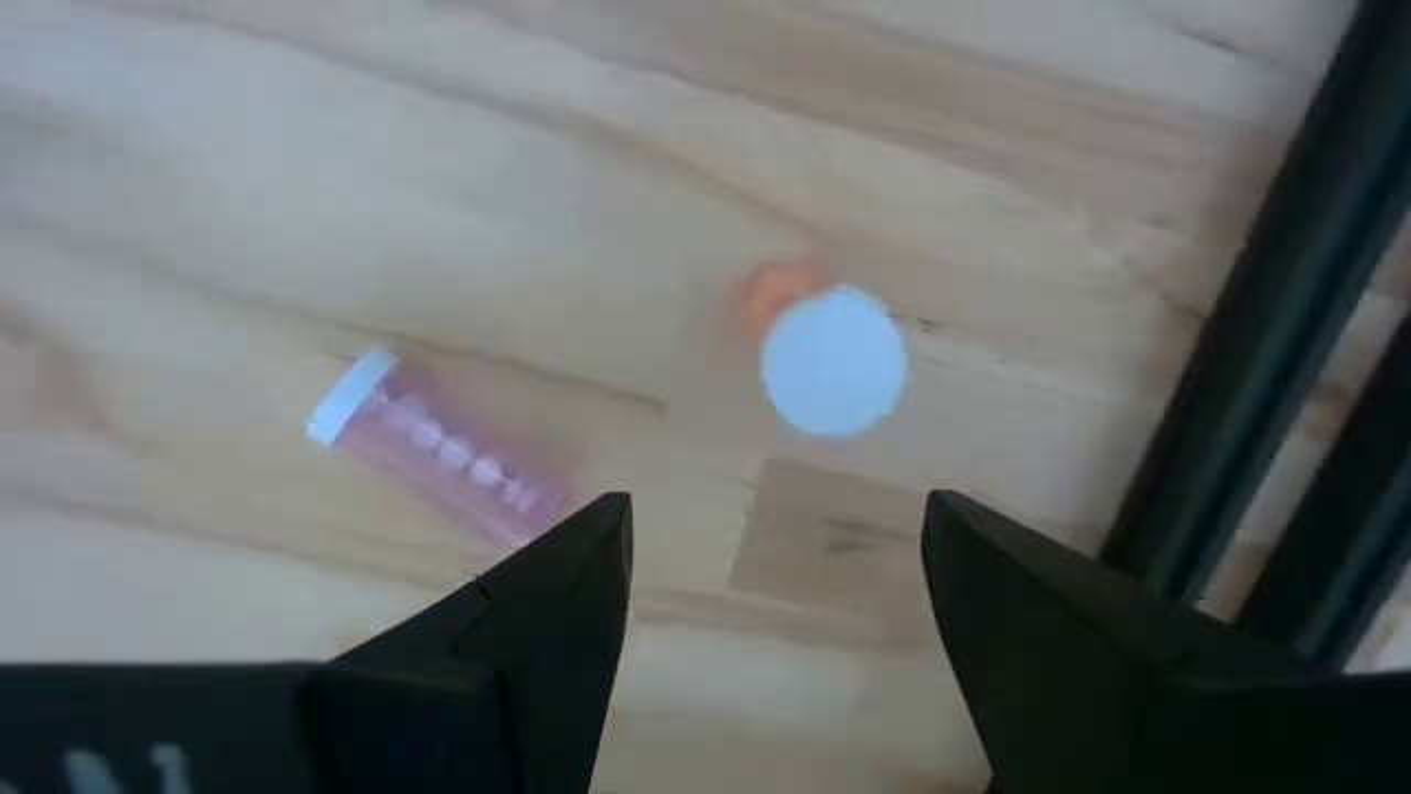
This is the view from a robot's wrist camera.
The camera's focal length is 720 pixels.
Width-wise, the white cap @ x=832, y=358 comes in at 2.6cm.
The distance between the lens and the pink bottle @ x=437, y=448 is 19.4cm.
Of the two, the black frame rail @ x=1268, y=290 and the white cap @ x=832, y=358, the farther is the black frame rail.
